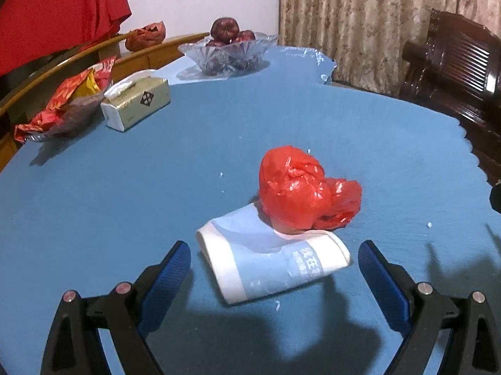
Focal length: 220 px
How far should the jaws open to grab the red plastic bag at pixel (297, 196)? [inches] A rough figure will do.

2 inches

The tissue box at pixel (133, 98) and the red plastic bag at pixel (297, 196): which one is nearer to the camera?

the red plastic bag

